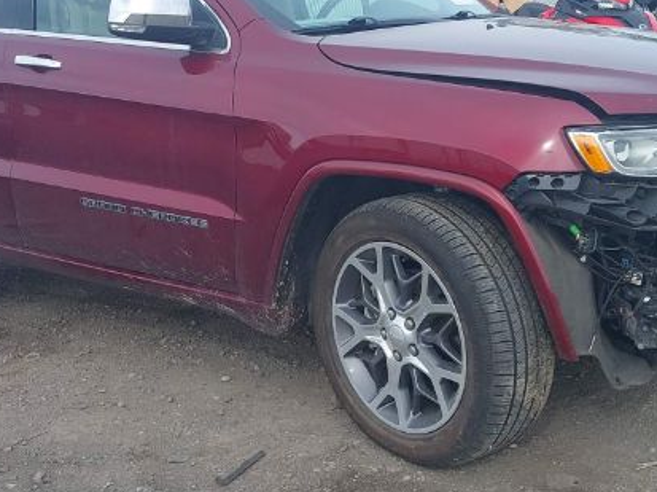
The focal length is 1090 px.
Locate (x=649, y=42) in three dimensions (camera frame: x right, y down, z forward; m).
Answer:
(1.14, -0.72, 3.85)

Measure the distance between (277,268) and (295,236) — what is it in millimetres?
131

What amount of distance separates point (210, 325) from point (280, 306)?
45.1 inches

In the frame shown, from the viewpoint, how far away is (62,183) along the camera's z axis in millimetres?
4308

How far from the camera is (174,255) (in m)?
4.09

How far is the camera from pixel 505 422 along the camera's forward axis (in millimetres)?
3380

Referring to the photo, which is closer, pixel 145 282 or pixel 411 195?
pixel 411 195

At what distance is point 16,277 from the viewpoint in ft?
19.5

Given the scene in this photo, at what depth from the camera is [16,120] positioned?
4409 millimetres

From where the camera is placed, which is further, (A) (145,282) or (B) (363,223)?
(A) (145,282)

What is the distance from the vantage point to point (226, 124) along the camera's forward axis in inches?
149

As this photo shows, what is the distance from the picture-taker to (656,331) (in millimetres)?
3299

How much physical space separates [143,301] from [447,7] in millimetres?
2065

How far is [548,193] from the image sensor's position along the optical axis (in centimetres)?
319

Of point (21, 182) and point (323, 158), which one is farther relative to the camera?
point (21, 182)

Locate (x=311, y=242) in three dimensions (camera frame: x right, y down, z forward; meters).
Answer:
(-0.06, -0.01, 3.89)

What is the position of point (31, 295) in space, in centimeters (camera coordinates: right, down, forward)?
(-154, 25, 567)

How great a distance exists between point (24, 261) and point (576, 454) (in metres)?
2.44

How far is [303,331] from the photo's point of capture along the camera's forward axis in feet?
15.9

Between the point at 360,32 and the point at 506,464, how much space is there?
1574 mm

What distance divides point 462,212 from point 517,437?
2.48 ft
